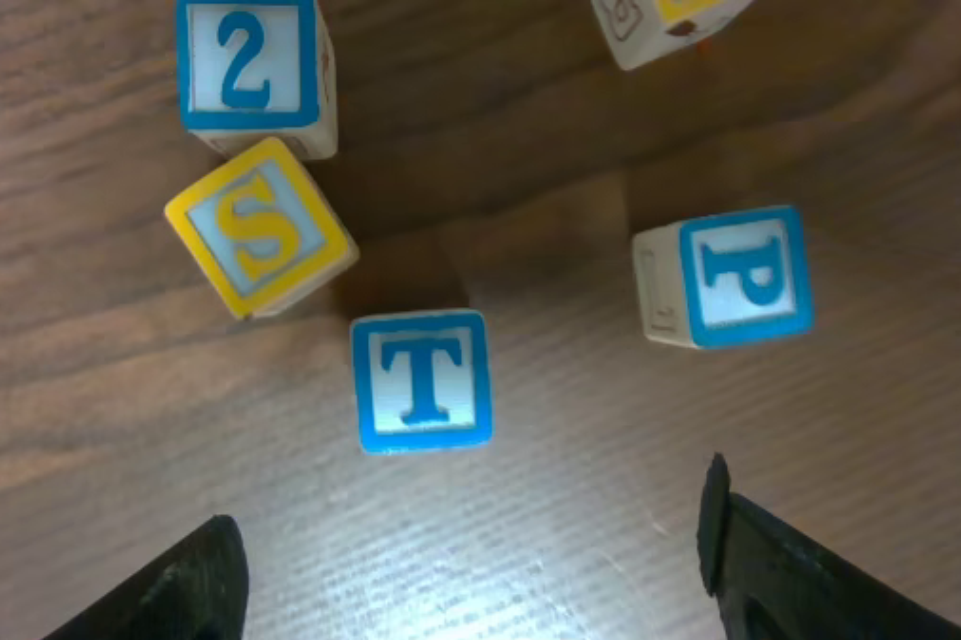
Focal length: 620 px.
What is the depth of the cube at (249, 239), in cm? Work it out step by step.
Actual size ≈ 3.0 cm
Edges: (204, 270), (319, 193)
Size in the image = √((319 − 204)² + (270 − 193)²) = 138 px
Depth = focal length × actual size ÷ size in the image = 620 × 3.0 ÷ 138 = 13.5 cm
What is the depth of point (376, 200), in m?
0.167
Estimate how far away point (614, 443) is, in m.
0.175
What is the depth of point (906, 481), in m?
0.183
